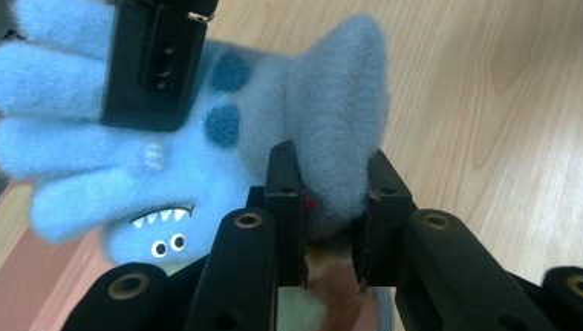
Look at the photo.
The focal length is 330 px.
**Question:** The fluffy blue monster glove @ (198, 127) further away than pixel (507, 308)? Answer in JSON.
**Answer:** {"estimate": true}

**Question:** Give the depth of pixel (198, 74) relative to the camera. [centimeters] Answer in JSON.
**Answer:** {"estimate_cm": 11.2}

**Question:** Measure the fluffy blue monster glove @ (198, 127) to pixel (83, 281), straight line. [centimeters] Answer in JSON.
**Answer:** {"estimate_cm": 23.9}

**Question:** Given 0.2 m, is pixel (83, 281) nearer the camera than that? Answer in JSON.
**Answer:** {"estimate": false}

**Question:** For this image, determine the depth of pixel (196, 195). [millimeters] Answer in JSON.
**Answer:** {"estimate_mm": 111}

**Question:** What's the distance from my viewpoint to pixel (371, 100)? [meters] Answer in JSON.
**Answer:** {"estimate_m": 0.083}

